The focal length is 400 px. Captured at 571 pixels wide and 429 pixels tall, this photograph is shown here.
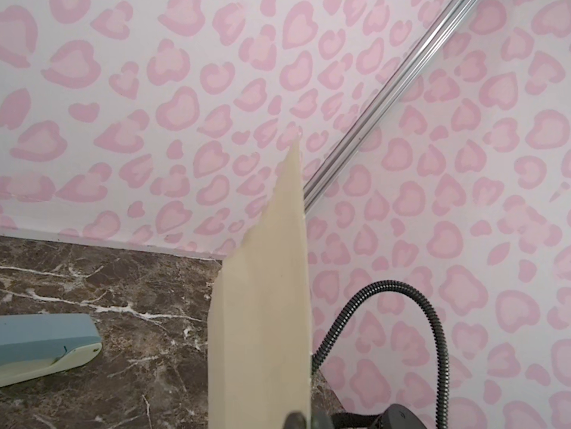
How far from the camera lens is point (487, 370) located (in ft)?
2.35

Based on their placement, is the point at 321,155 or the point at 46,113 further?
the point at 321,155

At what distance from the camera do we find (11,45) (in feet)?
1.51

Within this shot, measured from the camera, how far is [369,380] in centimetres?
83.2

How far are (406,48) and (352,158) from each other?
0.821 feet

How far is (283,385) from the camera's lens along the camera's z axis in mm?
100

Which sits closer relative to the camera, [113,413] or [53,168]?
[113,413]

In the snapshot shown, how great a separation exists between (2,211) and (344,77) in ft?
2.00

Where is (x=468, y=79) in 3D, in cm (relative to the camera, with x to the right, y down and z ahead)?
(38.2, -26.2, 80.7)

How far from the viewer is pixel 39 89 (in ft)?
1.66

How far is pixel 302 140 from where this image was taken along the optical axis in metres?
0.87

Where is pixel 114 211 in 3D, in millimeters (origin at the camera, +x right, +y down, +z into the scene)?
(-285, -5, 687)

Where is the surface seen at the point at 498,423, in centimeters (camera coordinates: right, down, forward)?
(37.6, 34.3, 69.4)

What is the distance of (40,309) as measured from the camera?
51.4 centimetres

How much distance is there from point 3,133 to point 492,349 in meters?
0.82

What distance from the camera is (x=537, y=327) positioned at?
683 millimetres

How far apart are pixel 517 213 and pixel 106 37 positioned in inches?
28.37

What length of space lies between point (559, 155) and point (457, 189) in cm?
18.3

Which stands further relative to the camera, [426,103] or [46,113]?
[426,103]

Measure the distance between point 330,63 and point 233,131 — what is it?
0.22 meters

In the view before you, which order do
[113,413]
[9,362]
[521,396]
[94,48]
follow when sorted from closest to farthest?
[9,362] → [113,413] → [94,48] → [521,396]

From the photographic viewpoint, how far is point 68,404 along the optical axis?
0.45 metres

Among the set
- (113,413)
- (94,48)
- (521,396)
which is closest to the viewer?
(113,413)
